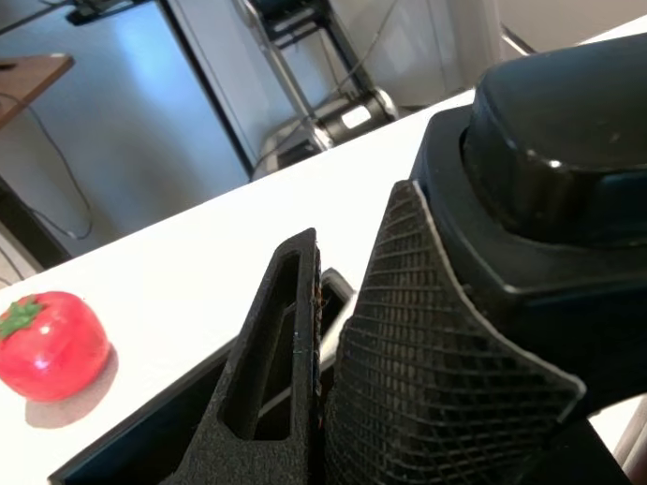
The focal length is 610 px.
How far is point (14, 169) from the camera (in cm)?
146.1
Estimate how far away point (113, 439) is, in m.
0.281
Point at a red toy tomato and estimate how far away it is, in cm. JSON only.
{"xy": [47, 347], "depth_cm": 40.0}
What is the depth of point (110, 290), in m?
0.499
